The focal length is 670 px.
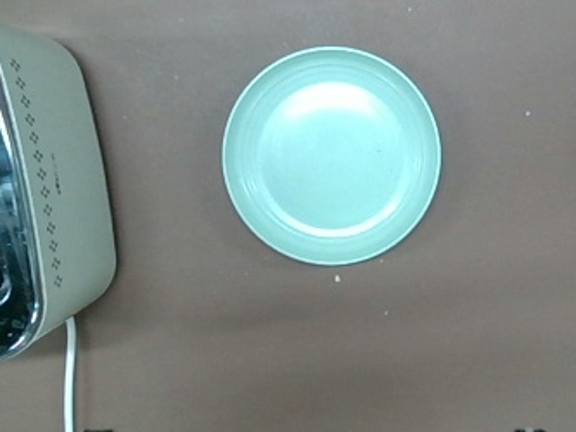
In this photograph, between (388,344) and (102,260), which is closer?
(102,260)

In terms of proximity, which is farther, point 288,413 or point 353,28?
point 288,413

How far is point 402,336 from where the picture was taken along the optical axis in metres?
0.647

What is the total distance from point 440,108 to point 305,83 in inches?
5.06

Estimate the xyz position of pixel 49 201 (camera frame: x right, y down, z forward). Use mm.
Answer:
(-171, -11, 506)

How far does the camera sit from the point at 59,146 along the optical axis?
53.9cm

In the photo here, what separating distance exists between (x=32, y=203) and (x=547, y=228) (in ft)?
1.473

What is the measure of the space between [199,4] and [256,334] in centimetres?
31.5

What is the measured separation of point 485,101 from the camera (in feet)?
2.014

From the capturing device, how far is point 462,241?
632mm

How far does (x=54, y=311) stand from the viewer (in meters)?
0.510

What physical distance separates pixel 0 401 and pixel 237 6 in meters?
0.441

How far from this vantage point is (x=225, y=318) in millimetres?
657

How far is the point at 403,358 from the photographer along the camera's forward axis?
0.650m

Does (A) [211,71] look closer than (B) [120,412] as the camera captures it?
Yes

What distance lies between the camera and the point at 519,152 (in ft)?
2.026

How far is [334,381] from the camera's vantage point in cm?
65.7

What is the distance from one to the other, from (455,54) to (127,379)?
1.449ft

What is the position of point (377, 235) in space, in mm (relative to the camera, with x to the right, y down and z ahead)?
(85, 18, 622)

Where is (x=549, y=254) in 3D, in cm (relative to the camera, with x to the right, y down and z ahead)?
(25.3, 3.8, 62.7)

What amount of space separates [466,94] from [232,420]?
1.271 ft
